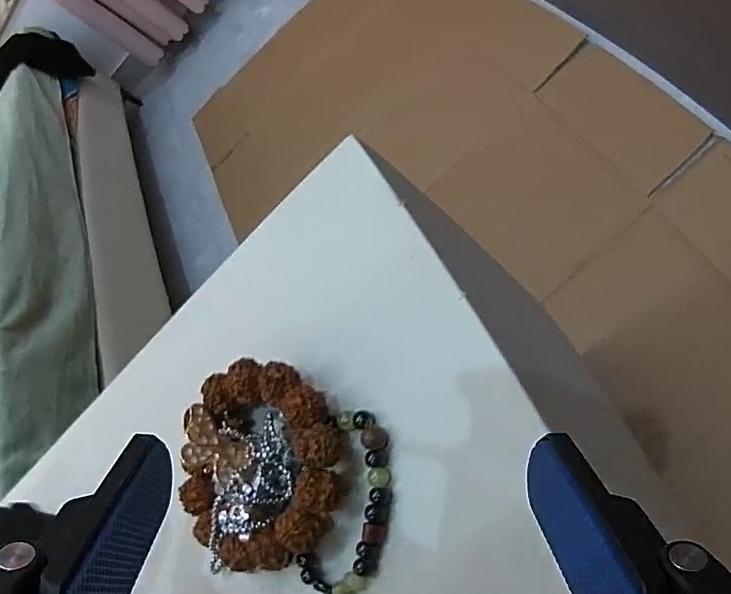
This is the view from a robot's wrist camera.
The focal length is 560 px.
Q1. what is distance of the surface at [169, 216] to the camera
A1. 1211 mm.

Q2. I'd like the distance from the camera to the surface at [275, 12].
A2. 1269 mm.

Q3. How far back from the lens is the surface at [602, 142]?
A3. 674 mm.

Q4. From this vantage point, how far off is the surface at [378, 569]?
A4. 197 mm.

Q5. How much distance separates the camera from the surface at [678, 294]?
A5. 563 mm.

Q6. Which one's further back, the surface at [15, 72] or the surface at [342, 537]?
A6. The surface at [15, 72].

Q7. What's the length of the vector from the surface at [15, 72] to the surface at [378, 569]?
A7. 1299 mm.

